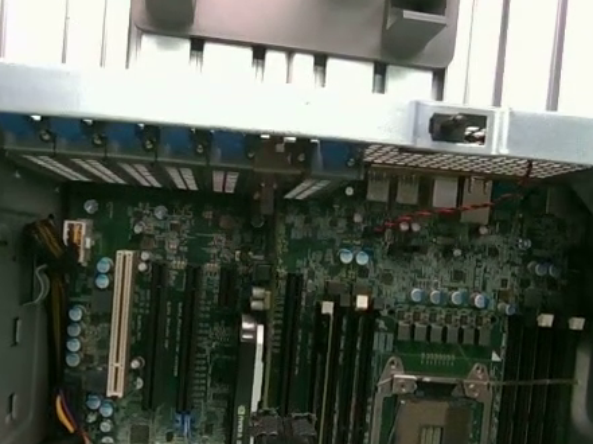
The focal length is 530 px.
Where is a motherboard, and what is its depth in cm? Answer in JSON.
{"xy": [355, 307], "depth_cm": 31.6}
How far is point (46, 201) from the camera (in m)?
0.288
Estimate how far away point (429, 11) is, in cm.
31.4
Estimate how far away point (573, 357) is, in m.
0.339
